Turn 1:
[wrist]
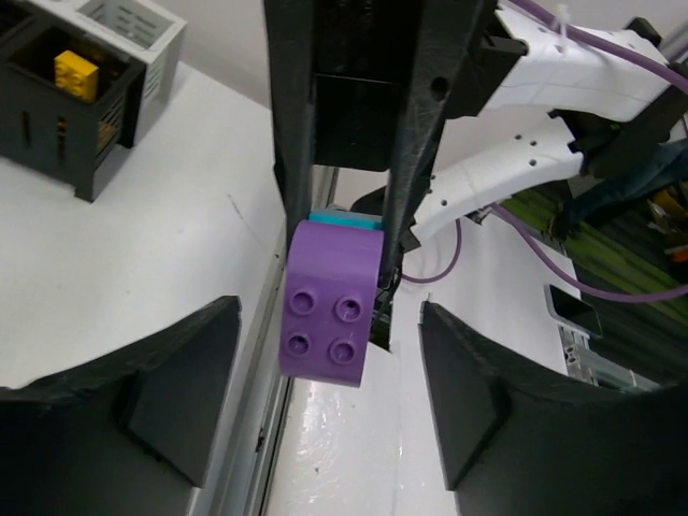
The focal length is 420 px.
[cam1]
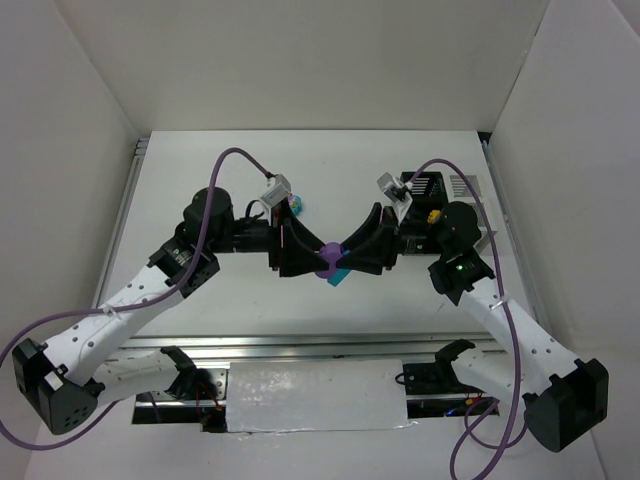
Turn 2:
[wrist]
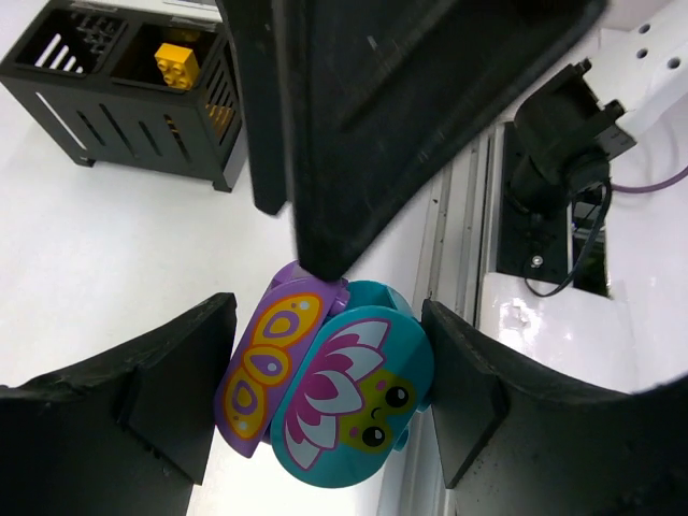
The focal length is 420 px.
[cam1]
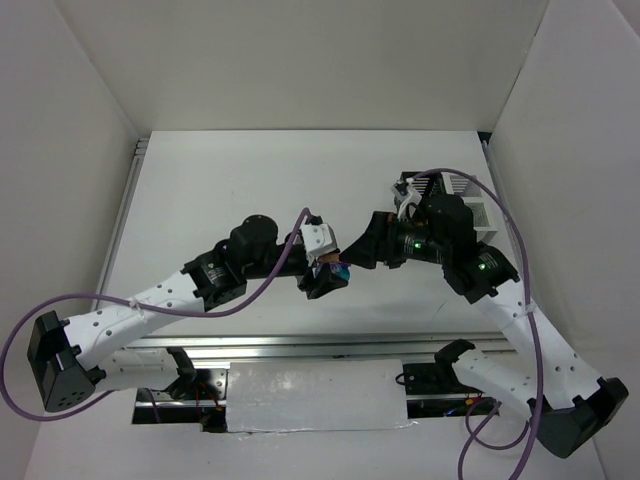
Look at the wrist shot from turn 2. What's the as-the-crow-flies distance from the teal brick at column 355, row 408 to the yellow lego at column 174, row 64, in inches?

15.5 inches

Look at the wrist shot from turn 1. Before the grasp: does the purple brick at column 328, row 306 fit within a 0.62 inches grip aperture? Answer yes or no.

No

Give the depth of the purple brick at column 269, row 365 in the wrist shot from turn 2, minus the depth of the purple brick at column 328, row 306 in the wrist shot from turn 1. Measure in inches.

-0.8 inches

